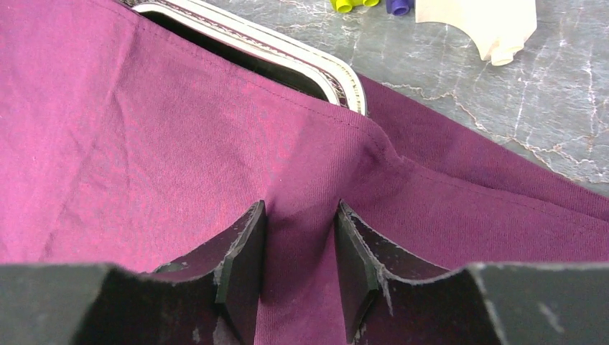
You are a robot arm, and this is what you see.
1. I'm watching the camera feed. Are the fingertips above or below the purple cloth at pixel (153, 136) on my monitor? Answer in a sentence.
The fingertips appear below the purple cloth at pixel (153, 136) in the photo.
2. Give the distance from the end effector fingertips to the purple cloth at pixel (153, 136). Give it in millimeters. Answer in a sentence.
The purple cloth at pixel (153, 136) sits 99 mm from the gripper's fingertips.
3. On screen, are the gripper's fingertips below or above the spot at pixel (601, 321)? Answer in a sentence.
The gripper's fingertips appear above the spot at pixel (601, 321) in the photo.
